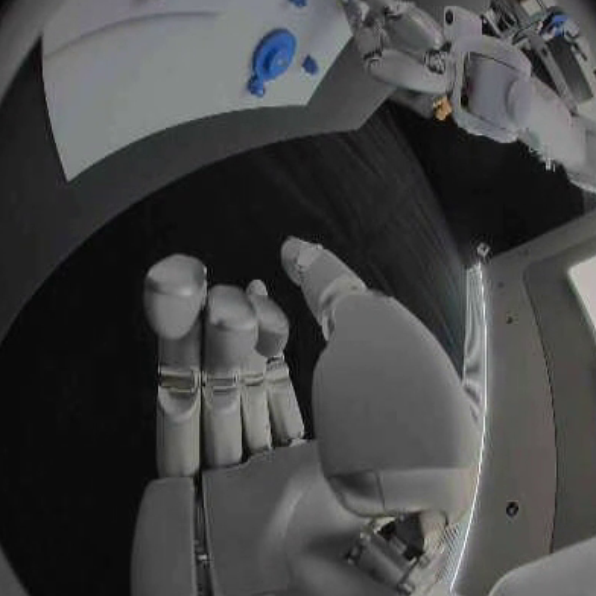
Operator: How far does the camera sit from the surface at x=429, y=228 in cm? Round it. Return JSON.
Robot: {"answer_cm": 164}
Operator: In three-dimensional space, how far apart are the surface at x=347, y=155 and the surface at x=408, y=265 in cm? Round it. Return JSON.
Robot: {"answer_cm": 69}
Operator: Say which is more distant from the camera: the surface at x=408, y=265 or the surface at x=277, y=110. Return JSON.
Robot: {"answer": "surface at x=408, y=265"}
Operator: Estimate depth: the surface at x=373, y=239. I need it in cm. Round it. Return JSON.
Robot: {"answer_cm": 108}
